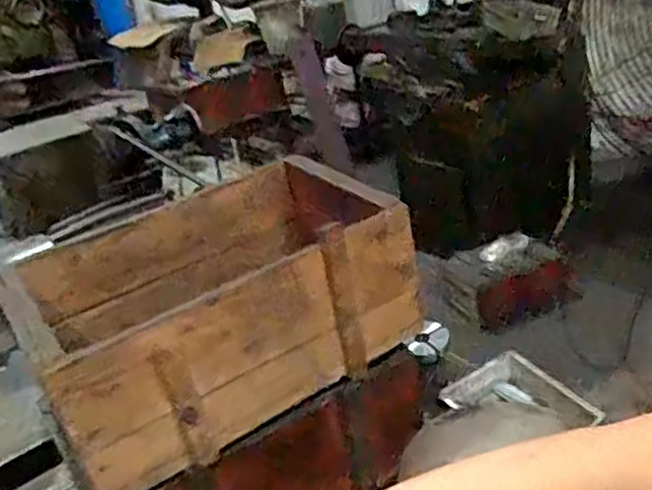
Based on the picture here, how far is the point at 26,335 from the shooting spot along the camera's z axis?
0.573m

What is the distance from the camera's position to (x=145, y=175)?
1.356m

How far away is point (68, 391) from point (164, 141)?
968mm

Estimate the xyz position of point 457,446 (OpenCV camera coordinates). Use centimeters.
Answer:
(13.1, 20.1, 66.4)

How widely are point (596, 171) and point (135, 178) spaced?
56.28 inches

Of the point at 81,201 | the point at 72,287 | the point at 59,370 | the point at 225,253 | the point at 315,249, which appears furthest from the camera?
the point at 81,201

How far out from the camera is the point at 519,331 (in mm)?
2278

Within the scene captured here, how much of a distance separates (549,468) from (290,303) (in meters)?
0.370

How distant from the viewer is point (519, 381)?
887mm

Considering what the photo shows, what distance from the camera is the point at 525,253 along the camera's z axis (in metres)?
2.344

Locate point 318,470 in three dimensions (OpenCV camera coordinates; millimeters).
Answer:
(-7, 240, 722)

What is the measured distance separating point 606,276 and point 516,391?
1.628m

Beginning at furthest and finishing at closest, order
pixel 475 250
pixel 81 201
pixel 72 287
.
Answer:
pixel 475 250
pixel 81 201
pixel 72 287

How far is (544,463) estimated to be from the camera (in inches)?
11.35

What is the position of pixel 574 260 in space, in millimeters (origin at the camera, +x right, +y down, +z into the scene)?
(883, 53, 2358)

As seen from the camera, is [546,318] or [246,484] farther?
[546,318]

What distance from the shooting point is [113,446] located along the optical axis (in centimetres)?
58.1

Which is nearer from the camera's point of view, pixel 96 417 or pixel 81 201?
pixel 96 417

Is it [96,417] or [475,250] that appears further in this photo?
[475,250]

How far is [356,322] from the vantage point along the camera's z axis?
2.264 ft

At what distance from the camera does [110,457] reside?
58.3 cm

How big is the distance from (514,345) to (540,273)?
10.63 inches

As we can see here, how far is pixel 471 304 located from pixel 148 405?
1.907 meters
